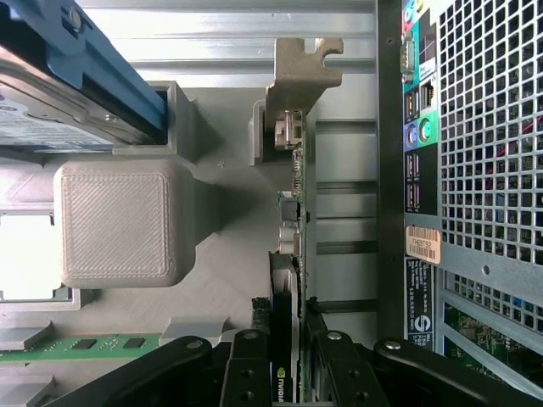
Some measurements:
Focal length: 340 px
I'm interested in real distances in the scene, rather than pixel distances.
As the crow flies, pixel (36, 355) to pixel (222, 185) is 143 mm.
A string stretched from pixel (428, 325) to pixel (245, 181) would measure 146 mm.
The distance between the lens and pixel (250, 142) is 213 mm.
Pixel (222, 185) is at a depth of 213 mm.
